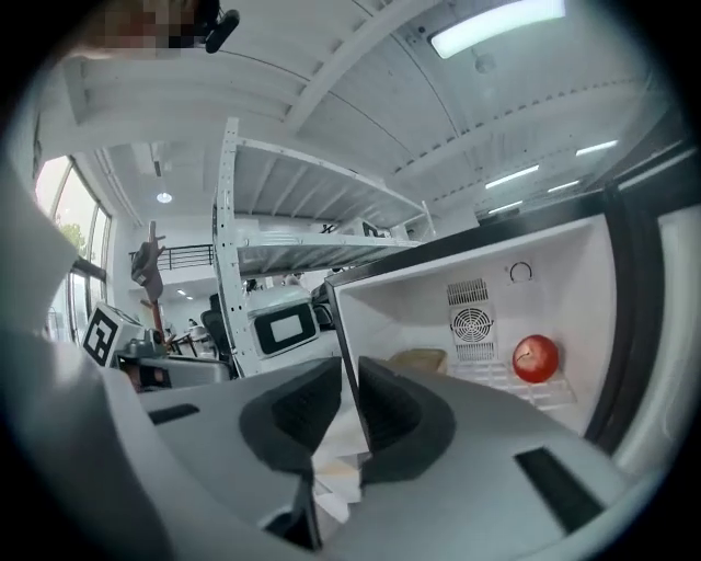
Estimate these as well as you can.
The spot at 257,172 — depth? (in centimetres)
65.5 centimetres.
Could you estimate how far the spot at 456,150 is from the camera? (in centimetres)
178.6 centimetres.
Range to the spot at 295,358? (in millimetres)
511 millimetres.
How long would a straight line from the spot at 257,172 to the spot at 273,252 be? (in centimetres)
43.2 centimetres.
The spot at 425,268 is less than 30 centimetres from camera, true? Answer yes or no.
Yes.
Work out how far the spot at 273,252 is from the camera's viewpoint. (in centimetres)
60.9 centimetres.
